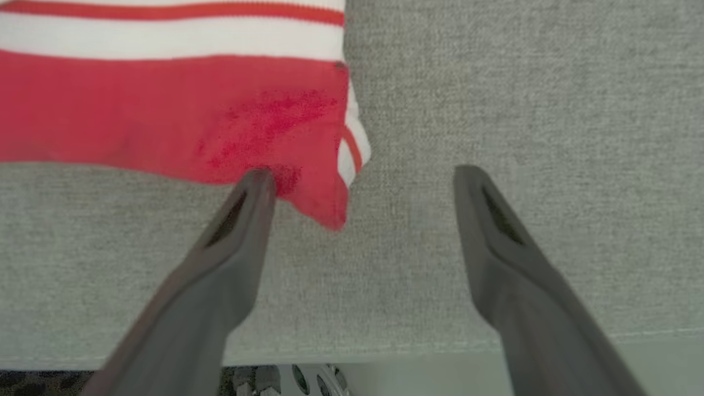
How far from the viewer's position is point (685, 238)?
14.3 centimetres

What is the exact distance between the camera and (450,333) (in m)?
0.15

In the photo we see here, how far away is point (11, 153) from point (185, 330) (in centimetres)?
8.1

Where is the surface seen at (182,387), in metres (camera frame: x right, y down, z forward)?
(-0.023, 0.025, 0.066)

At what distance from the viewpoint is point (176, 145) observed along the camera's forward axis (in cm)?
10.8

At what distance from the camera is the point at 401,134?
0.422 ft

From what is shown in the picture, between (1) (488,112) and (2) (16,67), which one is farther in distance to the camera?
(1) (488,112)

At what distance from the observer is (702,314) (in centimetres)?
15.0

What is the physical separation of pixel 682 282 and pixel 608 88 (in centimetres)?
6.3

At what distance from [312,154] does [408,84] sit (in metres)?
0.04

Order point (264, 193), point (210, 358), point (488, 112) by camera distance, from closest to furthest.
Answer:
point (210, 358) → point (264, 193) → point (488, 112)

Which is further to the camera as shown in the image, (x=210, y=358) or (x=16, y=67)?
(x=16, y=67)

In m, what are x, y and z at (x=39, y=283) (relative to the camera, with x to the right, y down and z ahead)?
(-0.092, 0.025, 0.142)

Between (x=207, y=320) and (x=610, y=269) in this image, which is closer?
(x=207, y=320)

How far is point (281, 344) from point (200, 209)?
4.9cm

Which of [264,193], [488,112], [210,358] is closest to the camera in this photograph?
[210,358]

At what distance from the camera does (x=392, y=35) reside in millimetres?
122

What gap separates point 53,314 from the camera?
14.6cm

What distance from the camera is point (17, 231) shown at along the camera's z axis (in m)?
0.14

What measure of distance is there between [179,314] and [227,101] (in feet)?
0.16

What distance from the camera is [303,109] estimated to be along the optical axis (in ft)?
0.33

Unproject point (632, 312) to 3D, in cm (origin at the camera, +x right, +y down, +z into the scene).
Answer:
(8.3, 3.4, 14.9)

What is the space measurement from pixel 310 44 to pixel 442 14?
4.3 centimetres
